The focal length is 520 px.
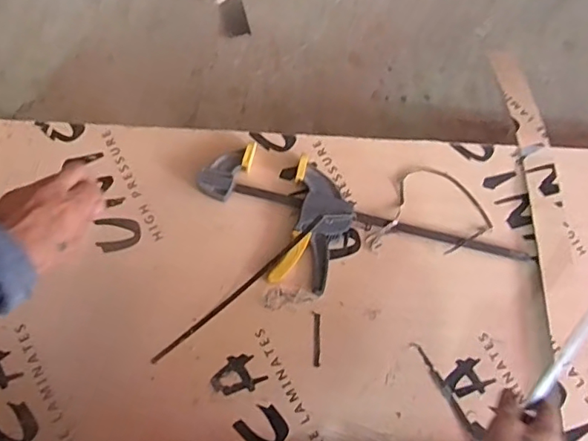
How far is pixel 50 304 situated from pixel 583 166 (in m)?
0.79

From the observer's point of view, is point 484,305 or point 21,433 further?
point 484,305

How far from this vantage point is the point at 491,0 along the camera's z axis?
1.02 metres

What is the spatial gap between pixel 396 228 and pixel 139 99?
57.5 centimetres

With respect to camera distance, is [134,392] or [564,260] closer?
[134,392]

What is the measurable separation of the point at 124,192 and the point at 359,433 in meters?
0.44

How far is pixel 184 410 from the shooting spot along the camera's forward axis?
63.6 cm

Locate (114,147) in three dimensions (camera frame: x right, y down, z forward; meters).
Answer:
(-0.251, -0.102, 0.731)

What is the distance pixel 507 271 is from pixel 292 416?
35.0 cm

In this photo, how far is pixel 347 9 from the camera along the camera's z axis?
3.392 ft

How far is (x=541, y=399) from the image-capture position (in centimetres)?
54.9

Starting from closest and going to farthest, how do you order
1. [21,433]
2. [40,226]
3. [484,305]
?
[40,226], [21,433], [484,305]

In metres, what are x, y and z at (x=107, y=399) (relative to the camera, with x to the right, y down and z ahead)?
(-0.227, 0.218, 0.635)

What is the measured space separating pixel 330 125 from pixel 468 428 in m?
0.56

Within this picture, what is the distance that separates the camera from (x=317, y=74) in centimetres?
100.2

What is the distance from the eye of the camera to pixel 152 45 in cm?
103.9

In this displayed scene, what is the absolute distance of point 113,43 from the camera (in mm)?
1044

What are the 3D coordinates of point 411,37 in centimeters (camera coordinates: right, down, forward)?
(22.9, -35.7, 101.7)

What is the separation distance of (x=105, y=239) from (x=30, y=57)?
563 millimetres

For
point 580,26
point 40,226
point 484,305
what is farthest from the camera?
point 580,26

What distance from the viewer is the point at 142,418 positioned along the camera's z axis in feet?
2.07

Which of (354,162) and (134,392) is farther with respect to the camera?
(354,162)

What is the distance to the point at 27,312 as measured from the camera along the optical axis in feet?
2.15
